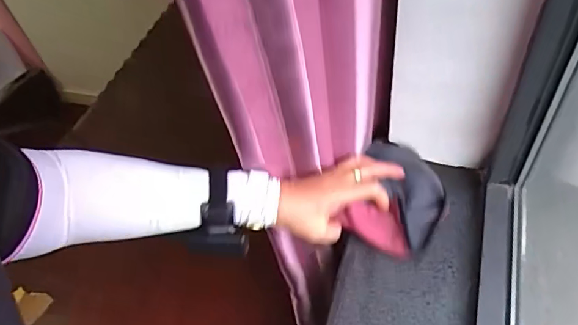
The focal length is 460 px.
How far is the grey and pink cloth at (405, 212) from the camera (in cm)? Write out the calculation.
Opposite edges: (414, 150), (378, 249)
Actual size: about 12.6 cm
Size in the image = sqrt((414 - 378)^2 + (249 - 150)^2) = 105 px
Depth = focal length * actual size / size in the image = 460 * 12.6 / 105 = 55.2 cm
